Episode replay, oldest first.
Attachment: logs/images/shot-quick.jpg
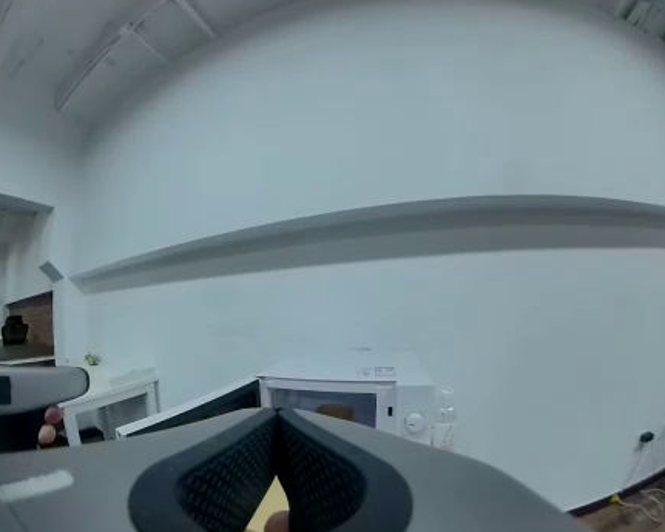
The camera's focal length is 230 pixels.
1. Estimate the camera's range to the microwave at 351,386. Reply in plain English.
The image puts the microwave at 351,386 at a depth of 51.0 centimetres.
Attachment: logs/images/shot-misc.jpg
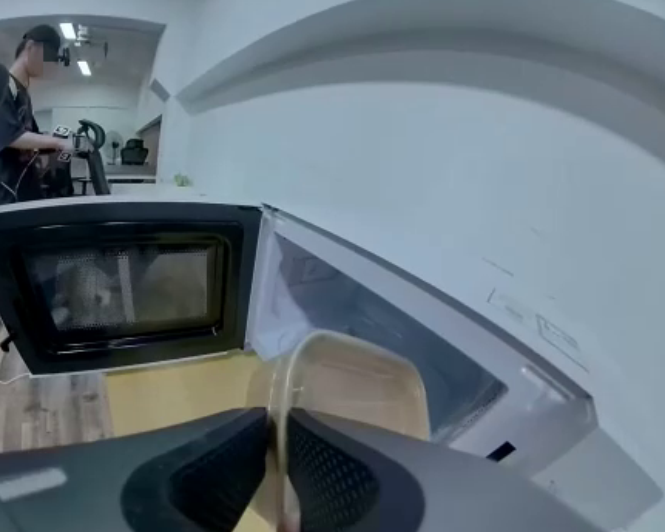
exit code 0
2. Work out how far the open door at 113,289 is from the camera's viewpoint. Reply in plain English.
Along the camera's viewing axis, the open door at 113,289 is 19.6 centimetres out.
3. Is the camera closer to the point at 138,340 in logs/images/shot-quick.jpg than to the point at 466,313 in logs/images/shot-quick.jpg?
no
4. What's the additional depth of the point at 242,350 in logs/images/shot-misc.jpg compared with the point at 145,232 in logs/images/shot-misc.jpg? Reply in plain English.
Relative to the point at 145,232 in logs/images/shot-misc.jpg, the point at 242,350 in logs/images/shot-misc.jpg is further back by 17.1 centimetres.
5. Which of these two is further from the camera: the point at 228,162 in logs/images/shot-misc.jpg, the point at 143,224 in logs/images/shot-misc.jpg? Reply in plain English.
Between the point at 228,162 in logs/images/shot-misc.jpg and the point at 143,224 in logs/images/shot-misc.jpg, the one lying at greater depth is the point at 228,162 in logs/images/shot-misc.jpg.
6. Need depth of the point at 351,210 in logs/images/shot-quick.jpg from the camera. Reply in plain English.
The point at 351,210 in logs/images/shot-quick.jpg has a depth from the camera of 86.2 centimetres.
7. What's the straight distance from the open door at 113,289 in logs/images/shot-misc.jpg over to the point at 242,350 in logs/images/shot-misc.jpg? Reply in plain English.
The segment joining the open door at 113,289 in logs/images/shot-misc.jpg and the point at 242,350 in logs/images/shot-misc.jpg has a length of 23.8 centimetres.
